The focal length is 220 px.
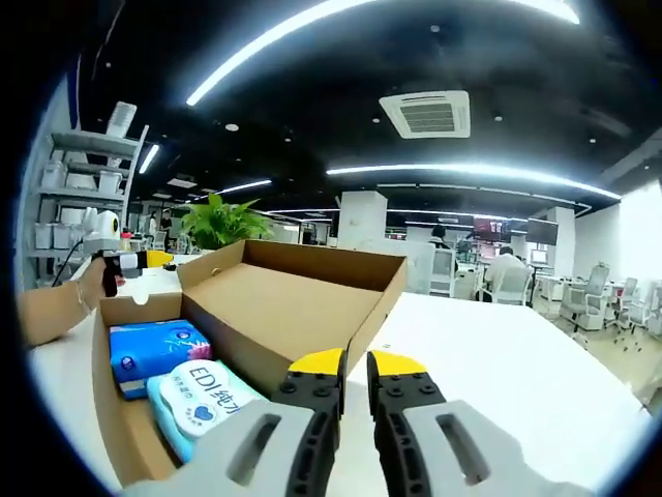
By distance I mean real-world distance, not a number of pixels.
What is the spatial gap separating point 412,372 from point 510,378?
0.301m

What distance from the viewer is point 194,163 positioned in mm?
3557

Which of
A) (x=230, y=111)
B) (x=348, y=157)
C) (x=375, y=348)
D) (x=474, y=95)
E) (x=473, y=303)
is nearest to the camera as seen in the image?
(x=375, y=348)

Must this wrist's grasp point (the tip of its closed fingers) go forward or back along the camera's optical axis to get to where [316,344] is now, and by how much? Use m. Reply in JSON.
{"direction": "forward", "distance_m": 0.040}

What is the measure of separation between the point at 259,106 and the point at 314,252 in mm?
2884

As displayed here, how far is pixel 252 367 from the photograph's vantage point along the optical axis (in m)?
0.167

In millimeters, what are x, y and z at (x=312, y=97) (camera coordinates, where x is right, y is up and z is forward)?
(-422, 1835, 2075)

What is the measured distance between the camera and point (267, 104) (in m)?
2.149

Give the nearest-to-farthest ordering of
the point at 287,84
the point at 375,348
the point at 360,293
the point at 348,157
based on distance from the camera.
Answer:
the point at 360,293 → the point at 375,348 → the point at 287,84 → the point at 348,157

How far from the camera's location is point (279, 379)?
0.150m

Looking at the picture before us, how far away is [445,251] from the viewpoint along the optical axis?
7.268 ft

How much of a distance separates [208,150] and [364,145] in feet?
9.516

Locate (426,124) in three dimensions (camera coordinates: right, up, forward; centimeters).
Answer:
(95.0, 156.0, 219.7)

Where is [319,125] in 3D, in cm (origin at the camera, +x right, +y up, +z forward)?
(-41.4, 178.9, 267.2)

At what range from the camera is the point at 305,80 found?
5.782 feet

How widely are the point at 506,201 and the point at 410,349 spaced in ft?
17.001

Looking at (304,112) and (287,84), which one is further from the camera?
(304,112)

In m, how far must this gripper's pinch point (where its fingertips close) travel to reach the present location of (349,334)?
0.056

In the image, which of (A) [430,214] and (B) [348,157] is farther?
(A) [430,214]

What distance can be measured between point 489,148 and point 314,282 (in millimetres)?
3323

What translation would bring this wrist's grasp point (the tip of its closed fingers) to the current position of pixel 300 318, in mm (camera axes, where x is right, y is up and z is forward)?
(-59, -10, 80)

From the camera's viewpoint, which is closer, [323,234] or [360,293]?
[360,293]

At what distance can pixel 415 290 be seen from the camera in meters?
1.073

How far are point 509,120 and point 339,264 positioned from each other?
2843 mm

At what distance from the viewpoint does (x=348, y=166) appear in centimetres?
394.3

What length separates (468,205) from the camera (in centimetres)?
440.1

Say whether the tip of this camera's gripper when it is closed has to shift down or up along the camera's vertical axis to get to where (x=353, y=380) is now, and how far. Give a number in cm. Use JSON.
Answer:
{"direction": "down", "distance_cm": 11.9}
